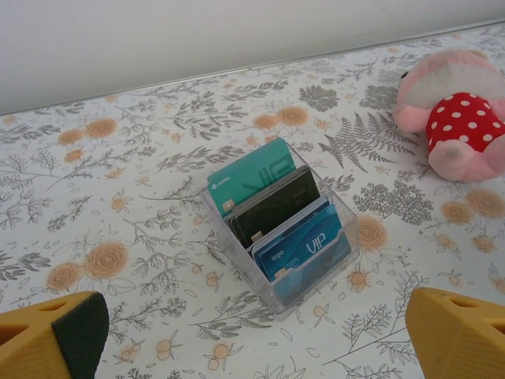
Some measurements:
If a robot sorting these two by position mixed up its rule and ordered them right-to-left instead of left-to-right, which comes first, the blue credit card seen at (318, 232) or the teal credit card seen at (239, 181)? the blue credit card
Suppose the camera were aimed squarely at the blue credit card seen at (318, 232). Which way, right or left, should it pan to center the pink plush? right
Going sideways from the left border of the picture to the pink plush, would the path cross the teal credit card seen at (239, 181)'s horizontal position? yes
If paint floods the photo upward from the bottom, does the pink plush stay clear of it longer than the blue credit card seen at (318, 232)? yes
